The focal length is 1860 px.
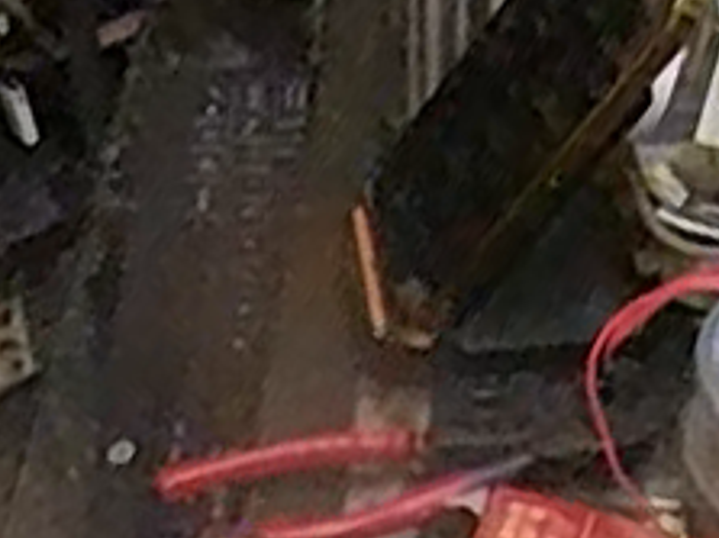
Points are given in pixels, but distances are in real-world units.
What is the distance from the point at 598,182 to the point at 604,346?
83 mm

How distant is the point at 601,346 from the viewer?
60.5 cm

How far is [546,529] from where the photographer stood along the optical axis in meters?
0.558

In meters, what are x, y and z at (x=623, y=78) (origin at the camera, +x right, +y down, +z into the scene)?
(0.089, -0.065, 0.626)

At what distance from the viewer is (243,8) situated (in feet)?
3.252

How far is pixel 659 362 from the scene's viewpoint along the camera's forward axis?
24.09 inches

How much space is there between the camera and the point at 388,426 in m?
0.618

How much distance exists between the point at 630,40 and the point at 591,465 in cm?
14.2

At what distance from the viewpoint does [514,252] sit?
74.0 cm

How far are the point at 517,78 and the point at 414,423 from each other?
14.5 centimetres

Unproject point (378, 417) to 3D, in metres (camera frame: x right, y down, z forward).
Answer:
(0.007, 0.050, 0.625)

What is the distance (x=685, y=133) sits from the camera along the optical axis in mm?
619

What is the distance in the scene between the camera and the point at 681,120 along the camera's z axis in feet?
2.011

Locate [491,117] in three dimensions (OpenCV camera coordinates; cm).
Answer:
(5.1, -5.8, 71.1)

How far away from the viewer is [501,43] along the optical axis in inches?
27.11
